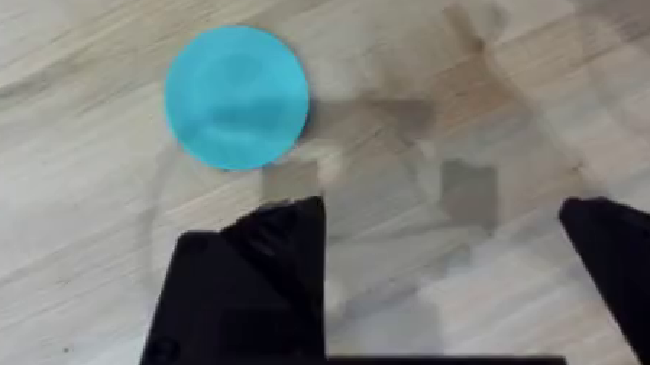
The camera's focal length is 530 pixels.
The vector from the table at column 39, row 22 to the teal plate at column 236, row 96 has a length of seven inches.
Side to side, the width of the teal plate is about five inches.
